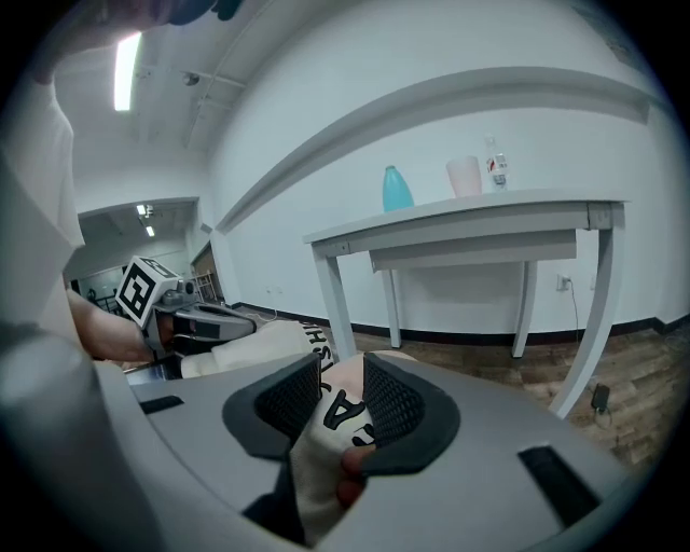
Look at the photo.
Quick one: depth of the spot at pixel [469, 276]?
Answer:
approximately 75.5 cm
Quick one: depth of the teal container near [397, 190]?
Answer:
approximately 37.6 cm
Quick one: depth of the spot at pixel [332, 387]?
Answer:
approximately 10.9 cm
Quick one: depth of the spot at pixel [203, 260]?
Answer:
approximately 414.5 cm
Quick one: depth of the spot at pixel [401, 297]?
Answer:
approximately 102.5 cm
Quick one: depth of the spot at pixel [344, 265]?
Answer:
approximately 123.4 cm
